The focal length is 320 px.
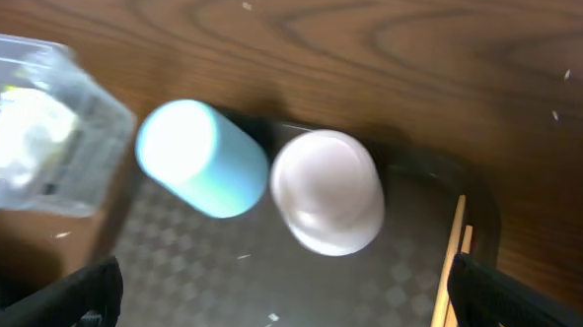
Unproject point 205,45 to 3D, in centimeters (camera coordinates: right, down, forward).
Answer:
(-9.0, -12.4, 33.6)

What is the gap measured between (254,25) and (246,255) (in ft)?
0.755

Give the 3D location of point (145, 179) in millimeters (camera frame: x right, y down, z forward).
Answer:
(-135, 15, 292)

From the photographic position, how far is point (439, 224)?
231mm

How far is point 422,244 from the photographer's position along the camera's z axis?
0.229 m

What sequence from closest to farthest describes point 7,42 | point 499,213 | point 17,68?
1. point 499,213
2. point 7,42
3. point 17,68

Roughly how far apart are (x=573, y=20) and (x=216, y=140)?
299mm

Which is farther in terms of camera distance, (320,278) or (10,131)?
(10,131)

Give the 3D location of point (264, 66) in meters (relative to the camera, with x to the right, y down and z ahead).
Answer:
(-0.026, -0.094, 0.310)

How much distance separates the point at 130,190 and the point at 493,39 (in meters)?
0.343

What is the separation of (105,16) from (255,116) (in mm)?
256

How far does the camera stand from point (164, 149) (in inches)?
7.89

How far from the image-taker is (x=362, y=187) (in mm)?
167

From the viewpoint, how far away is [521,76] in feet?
0.837

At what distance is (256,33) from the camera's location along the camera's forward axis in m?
0.325

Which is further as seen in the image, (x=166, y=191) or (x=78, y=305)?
(x=166, y=191)

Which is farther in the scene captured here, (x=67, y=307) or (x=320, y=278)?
(x=320, y=278)

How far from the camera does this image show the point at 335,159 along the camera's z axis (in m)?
0.174

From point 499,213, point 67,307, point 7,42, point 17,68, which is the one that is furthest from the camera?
point 17,68

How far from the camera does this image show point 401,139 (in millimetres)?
258

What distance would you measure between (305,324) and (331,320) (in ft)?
0.063

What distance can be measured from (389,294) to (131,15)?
40.3 centimetres

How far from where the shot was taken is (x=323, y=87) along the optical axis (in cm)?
28.9
